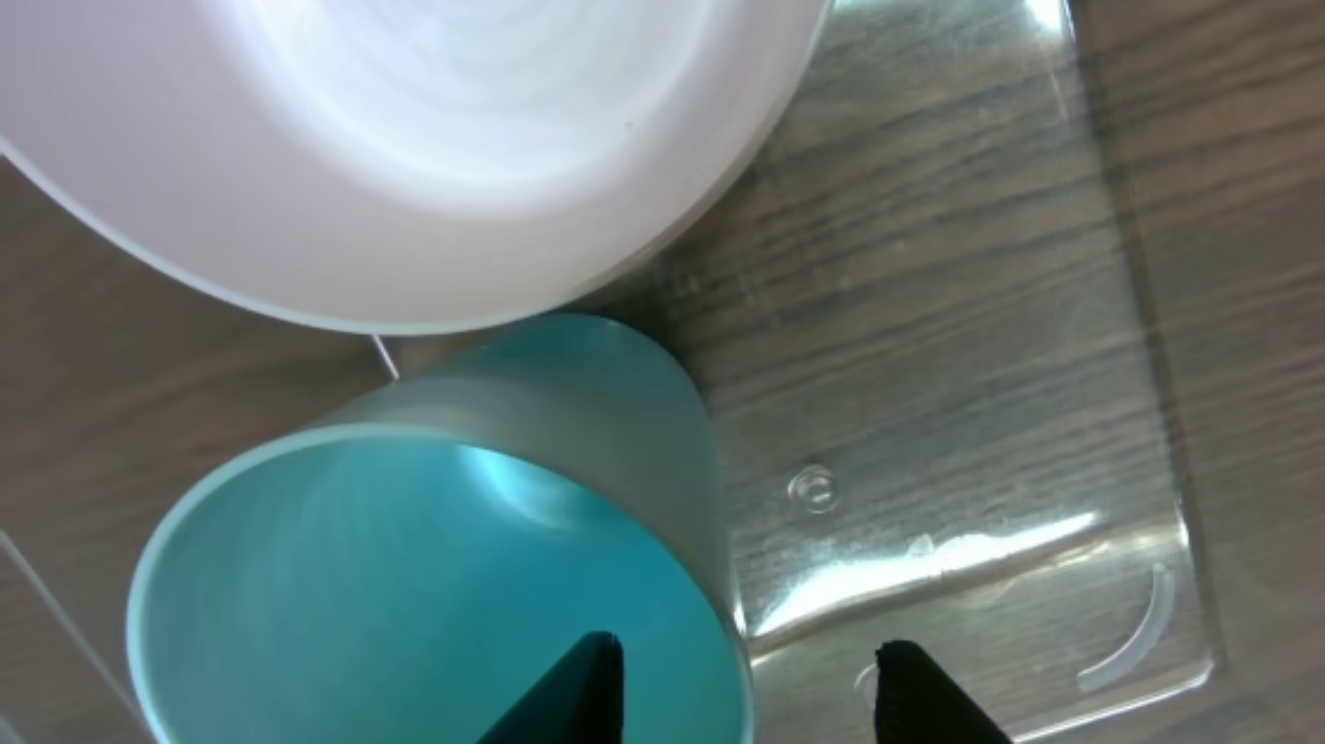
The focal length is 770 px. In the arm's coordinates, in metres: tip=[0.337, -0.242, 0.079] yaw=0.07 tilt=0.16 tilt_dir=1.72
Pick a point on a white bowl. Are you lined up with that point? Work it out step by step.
White bowl: at (389, 149)
Spot straight below the gripper: (757, 435)
Error right in the image ≈ -0.065 m
Error up in the image ≈ 0.062 m
Image right, in the arm's axes = (cos(yaw), sin(yaw)) = (cos(0.07), sin(0.07)) = (0.998, 0.070)
Image up, in the arm's axes = (-sin(yaw), cos(yaw)) = (-0.070, 0.998)
Move = error right × image right + error up × image up = -0.065 × (0.998, 0.070) + 0.062 × (-0.070, 0.998) = (-0.069, 0.057) m
New position = tip + move = (0.337, -0.242) + (-0.069, 0.057) = (0.268, -0.185) m
Length of the move = √((-0.069)² + 0.057²) = 0.089 m
Lined up (within 0.02 m)? 0.089 ≥ 0.02, so no
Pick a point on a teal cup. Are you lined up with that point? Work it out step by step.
Teal cup: at (389, 561)
Spot straight below the gripper: (757, 435)
Error right in the image ≈ -0.070 m
Error up in the image ≈ -0.014 m
Image right, in the arm's axes = (cos(yaw), sin(yaw)) = (cos(0.07), sin(0.07)) = (0.998, 0.070)
Image up, in the arm's axes = (-sin(yaw), cos(yaw)) = (-0.070, 0.998)
Move = error right × image right + error up × image up = -0.070 × (0.998, 0.070) + (-0.014) × (-0.070, 0.998) = (-0.069, -0.019) m
New position = tip + move = (0.337, -0.242) + (-0.069, -0.019) = (0.268, -0.261) m
Length of the move = √((-0.069)² + (-0.019)²) = 0.072 m
Lined up (within 0.02 m)? 0.072 ≥ 0.02, so no
